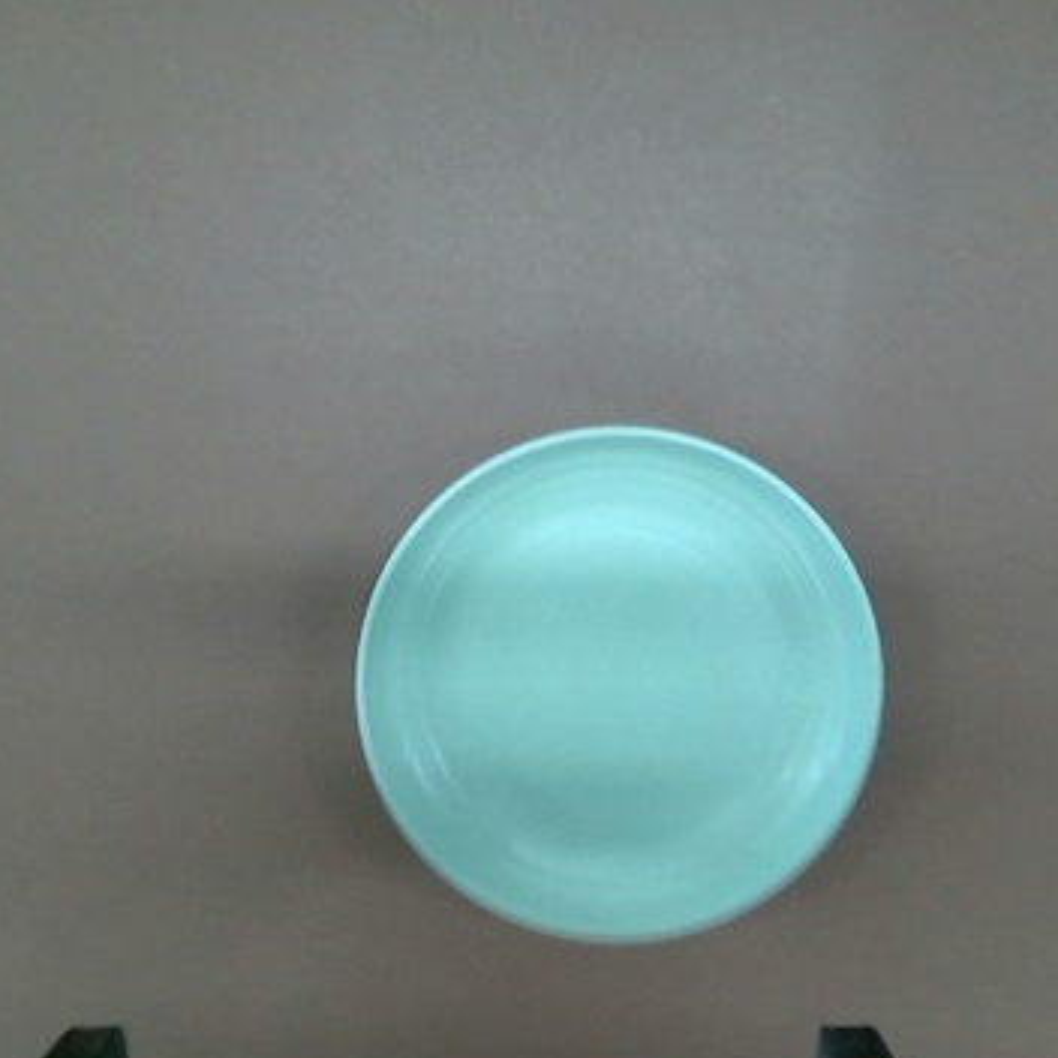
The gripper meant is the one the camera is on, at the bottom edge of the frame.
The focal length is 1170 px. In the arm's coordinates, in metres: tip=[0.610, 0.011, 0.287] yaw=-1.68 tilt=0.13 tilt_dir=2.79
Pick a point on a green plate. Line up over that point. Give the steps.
Green plate: pixel (620, 686)
Going straight down, the gripper lands at: (546, 611)
Error right in the image ~ 0.028 m
Error up in the image ~ -0.030 m
Image right, in the arm's axes = (cos(yaw), sin(yaw)) = (cos(-1.68), sin(-1.68)) = (-0.109, -0.994)
Image up, in the arm's axes = (-sin(yaw), cos(yaw)) = (0.994, -0.109)
Move = error right * image right + error up * image up = 0.028 * (-0.109, -0.994) + (-0.030) * (0.994, -0.109) = (-0.033, -0.025) m
Target = tip + move = (0.610, 0.011) + (-0.033, -0.025) = (0.577, -0.014) m
Length of the move = sqrt((-0.033)**2 + (-0.025)**2) = 0.041 m
Already lined up (within 0.02 m)? 0.041 >= 0.02, so no
